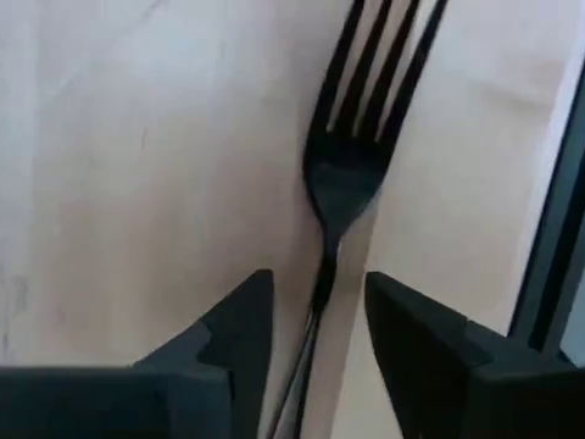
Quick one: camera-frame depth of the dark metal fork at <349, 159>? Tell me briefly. It's roughly 8.6 centimeters from the lens.
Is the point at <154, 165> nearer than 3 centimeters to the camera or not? no
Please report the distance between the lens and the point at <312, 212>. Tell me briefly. Estimated at 8.7 centimeters.
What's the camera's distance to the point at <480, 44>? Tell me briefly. I'd estimate 8.6 centimeters.
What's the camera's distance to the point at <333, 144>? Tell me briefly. The depth is 8.5 centimeters.
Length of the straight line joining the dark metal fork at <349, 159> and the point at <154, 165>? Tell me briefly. Best guess: 4.1 centimeters.
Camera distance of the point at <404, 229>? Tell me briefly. Estimated at 9.1 centimeters.
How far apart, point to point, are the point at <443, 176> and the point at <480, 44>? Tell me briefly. Around 2.9 centimeters, point to point.
